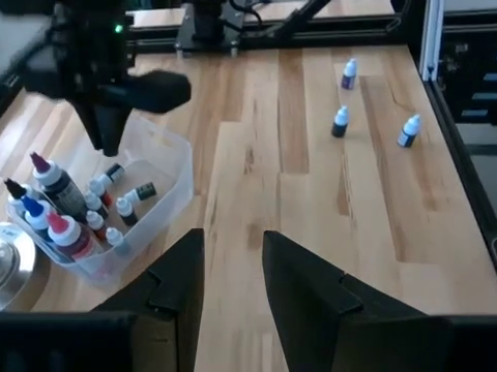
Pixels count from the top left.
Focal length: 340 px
Question: How far from the camera would you say the white cap located at (343, 113) is? Reply in plain English.
Answer: The distance from the camera to the white cap located at (343, 113) is 47.0 centimetres.

Question: The bottle located at (64, 195) width? Reply in plain English.
Answer: For the bottle located at (64, 195), the width is 3.3 centimetres.

